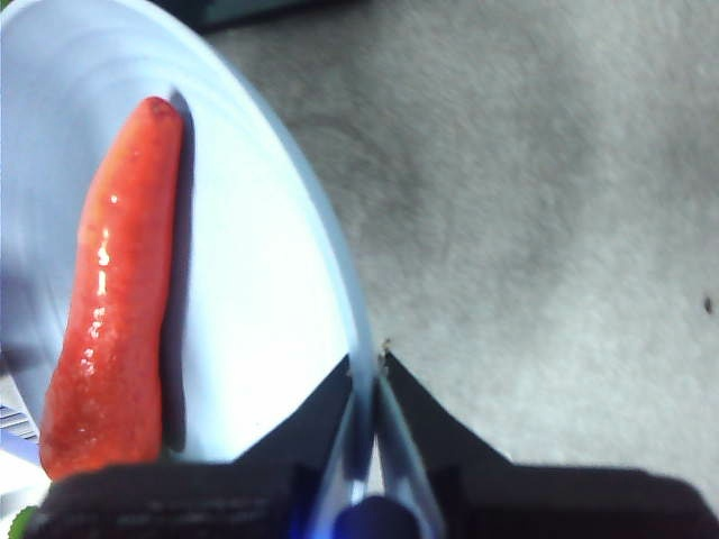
Point (69, 155) is how far from the camera, in inches? A rough figure will do. Number only.
7
How far apart, point to point, are point (655, 350) and point (216, 305), in inches? A rough figure will do. Number only.
6
Order point (393, 359) and point (655, 350) by distance to the camera: which is closest?
point (393, 359)
Where along the depth axis is point (283, 163), counting from the camera, in inches? A rough figure will do. Number only.
4
